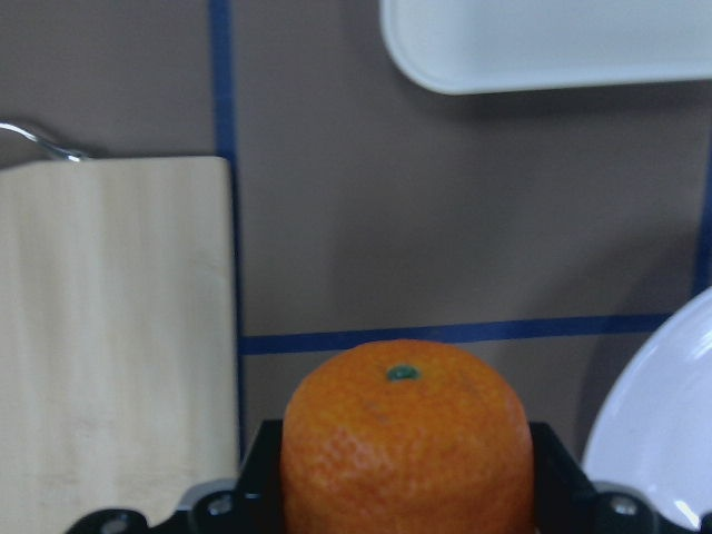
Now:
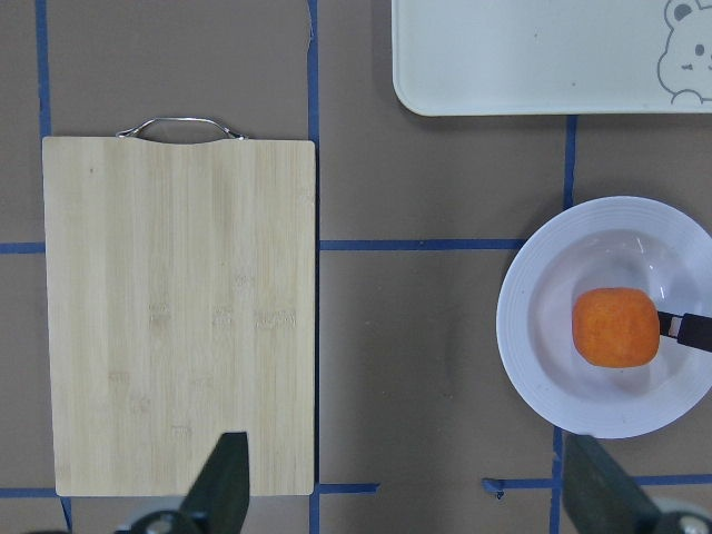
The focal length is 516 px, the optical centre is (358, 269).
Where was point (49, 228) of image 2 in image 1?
out of view
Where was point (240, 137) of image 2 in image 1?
[71, 157]
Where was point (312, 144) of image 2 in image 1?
[218, 161]
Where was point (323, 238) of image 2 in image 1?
[250, 333]
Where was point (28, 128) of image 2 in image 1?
out of view
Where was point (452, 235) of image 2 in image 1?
[493, 317]
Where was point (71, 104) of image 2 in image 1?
out of view
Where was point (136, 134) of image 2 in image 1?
out of view
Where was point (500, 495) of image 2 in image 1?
out of view
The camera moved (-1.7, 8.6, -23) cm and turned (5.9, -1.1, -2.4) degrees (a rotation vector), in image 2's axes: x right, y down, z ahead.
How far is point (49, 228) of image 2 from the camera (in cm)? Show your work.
In image 1: out of view, so can't triangulate
Estimated depth ≈ 46.2 cm
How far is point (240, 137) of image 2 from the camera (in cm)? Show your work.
In image 1: (71, 157)
Lens distortion: small
With the camera's turn undone = (71, 157) rotated by (-5.9, 1.1, 2.4) degrees = (92, 201)
Disparity in x = 92 - 240 = -148 px
Pixels from centre = 92 - 358 = -266 px
Depth = (focal length × move right - pixels from centre × move ahead) / disparity = (516 × (-1.7) - (-266) × (-23)) / (-148) = (-877.2 - 6118) / (-148) = -6995.2 / (-148) = 47.3 cm
